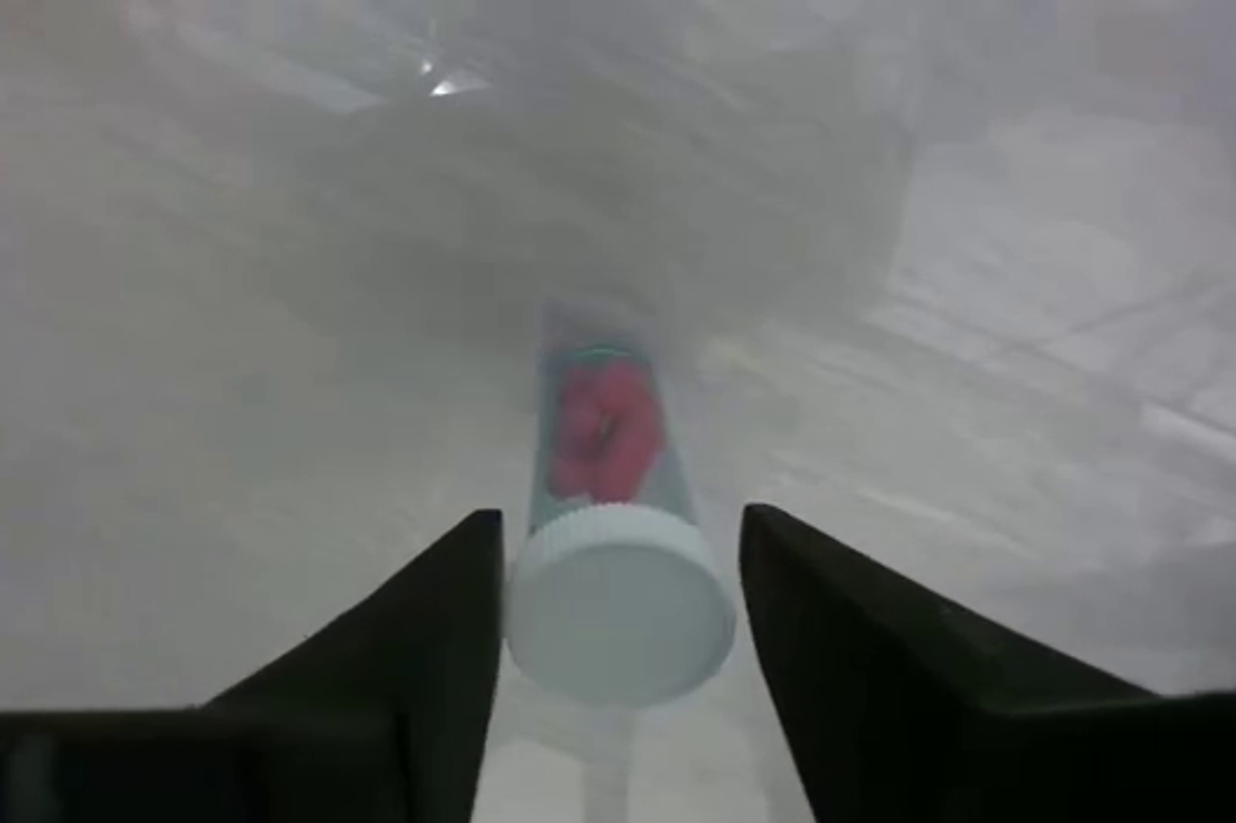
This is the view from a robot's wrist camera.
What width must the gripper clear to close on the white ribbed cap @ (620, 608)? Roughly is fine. Roughly 3cm.
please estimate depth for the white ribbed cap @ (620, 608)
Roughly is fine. Somewhere near 9cm.
